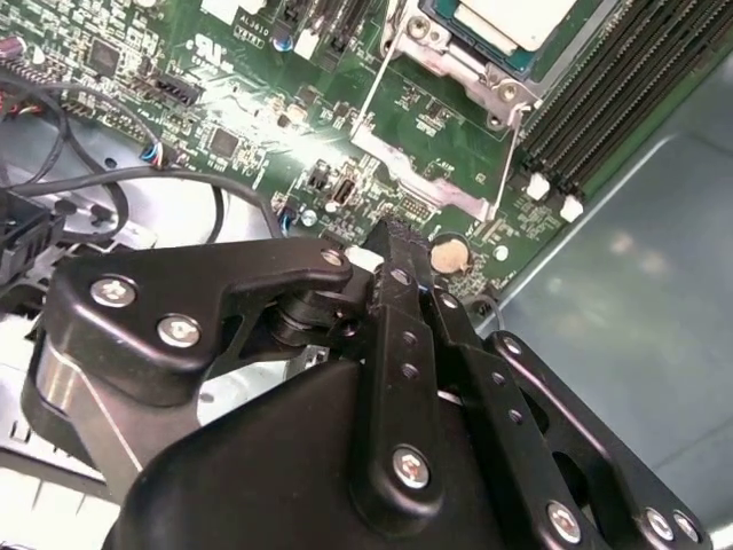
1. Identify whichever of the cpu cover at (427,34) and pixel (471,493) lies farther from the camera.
the cpu cover at (427,34)
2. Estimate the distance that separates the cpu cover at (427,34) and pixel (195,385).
Around 16.4cm, point to point.
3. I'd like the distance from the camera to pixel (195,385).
Looks like 6.9cm.
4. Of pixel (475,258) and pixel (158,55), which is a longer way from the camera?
Farther: pixel (475,258)
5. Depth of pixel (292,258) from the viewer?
That's 10.5cm.
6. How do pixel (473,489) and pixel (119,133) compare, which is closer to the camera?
The closer one is pixel (473,489).
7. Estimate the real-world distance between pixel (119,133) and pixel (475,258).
18.5cm or so.
